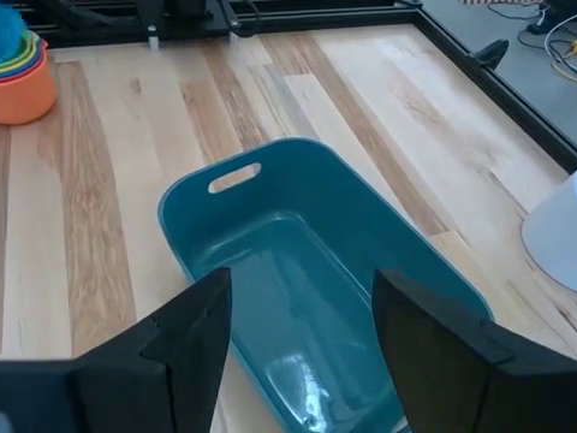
How far back from the lens is the basket at (311, 283)?
1: 32.4 cm
2: 16.0 cm
3: 7.9 cm
1
Depth estimate for the point at (24, 251), please.
1: 30.3 cm
2: 53.1 cm
3: 17.3 cm
4: 9.9 cm
1
How far away does the point at (572, 92) sit from the point where this was shot?
1: 453.3 cm
2: 247.5 cm
2
depth check: the point at (339, 135) vs the point at (411, 237), which is farther
1: the point at (411, 237)
2: the point at (339, 135)
2
Between the point at (427, 161) and the point at (402, 366), what's closest to the camera?
1: the point at (402, 366)
2: the point at (427, 161)
1
